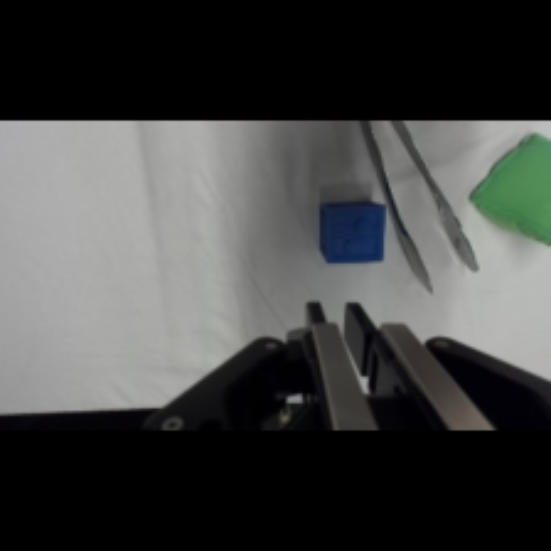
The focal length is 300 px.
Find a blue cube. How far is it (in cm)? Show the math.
Location: (350, 232)
Endpoints: (323, 232), (384, 232)
Span in pixels = 384 - 323 = 61 px
Physical span: about 6.1 cm
Depth = focal length * physical span / span in pixels = 300 * 6.1 / 61 = 30.0 cm
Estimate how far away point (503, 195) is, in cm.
31.3
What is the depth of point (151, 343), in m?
0.39
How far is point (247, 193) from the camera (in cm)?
33.0
